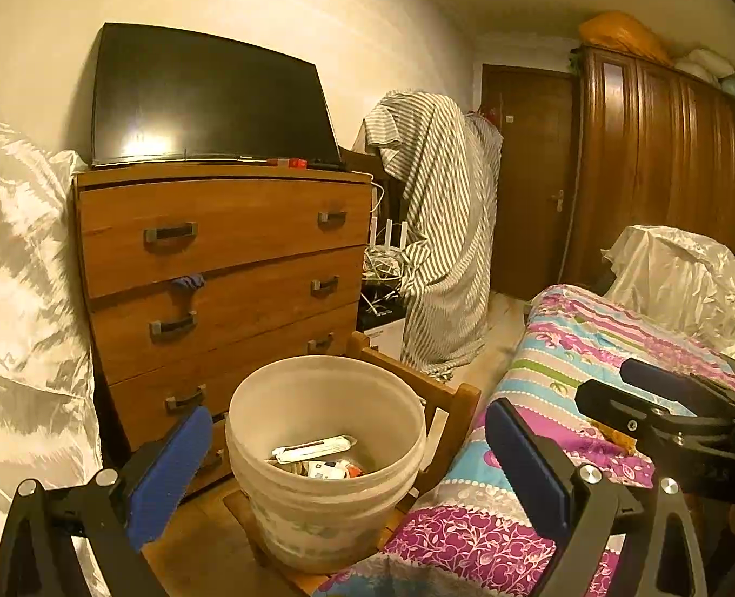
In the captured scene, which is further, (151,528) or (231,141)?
(231,141)

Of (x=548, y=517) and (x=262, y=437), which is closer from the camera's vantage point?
(x=548, y=517)

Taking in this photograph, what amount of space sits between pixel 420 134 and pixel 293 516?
61.18 inches

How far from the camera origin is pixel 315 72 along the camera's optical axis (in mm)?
1077

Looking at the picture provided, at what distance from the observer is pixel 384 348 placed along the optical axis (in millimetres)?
1204

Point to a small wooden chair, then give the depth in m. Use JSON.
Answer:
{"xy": [446, 397], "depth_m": 0.457}

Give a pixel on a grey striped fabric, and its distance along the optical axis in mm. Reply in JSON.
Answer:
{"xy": [441, 217], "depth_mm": 1429}

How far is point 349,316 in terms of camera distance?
1.040 m

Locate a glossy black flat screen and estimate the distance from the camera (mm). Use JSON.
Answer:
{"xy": [209, 95], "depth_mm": 705}

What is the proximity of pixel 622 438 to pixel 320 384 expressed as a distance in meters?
0.482

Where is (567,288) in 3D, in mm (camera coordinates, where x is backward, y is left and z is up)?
(-1228, -845, 54)

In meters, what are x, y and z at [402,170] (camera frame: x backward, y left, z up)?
(-1.521, -0.172, 0.615)

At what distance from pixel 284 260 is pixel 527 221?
240.8 centimetres

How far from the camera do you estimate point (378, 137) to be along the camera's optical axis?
1.466 m

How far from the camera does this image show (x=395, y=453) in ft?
1.384

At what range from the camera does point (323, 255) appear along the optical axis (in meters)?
0.863

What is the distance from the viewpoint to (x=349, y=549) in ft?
1.108

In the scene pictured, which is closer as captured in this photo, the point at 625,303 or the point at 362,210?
the point at 362,210

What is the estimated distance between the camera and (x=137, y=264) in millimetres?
465

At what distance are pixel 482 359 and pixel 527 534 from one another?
147.2cm
